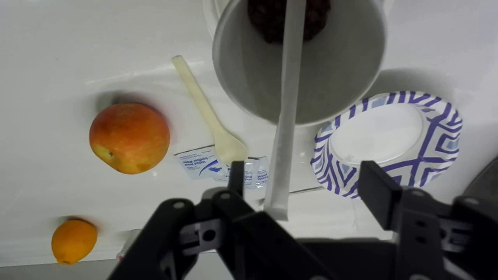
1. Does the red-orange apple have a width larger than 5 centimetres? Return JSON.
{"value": true}
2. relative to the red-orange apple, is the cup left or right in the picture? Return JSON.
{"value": "right"}
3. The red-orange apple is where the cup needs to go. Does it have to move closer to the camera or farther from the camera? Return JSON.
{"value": "farther"}
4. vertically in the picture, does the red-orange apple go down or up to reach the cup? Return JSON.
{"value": "up"}
